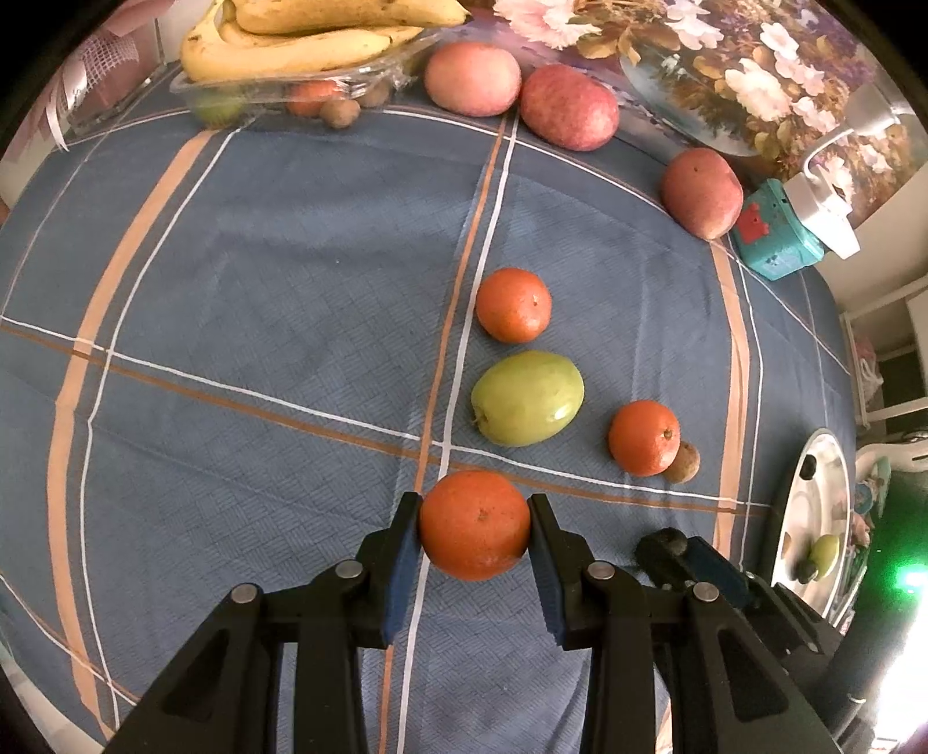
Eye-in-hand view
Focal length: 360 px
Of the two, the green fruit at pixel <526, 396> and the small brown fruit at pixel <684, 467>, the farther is the small brown fruit.
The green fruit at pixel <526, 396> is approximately 4.9 cm in width.
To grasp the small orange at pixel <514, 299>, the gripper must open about 3.6 cm.
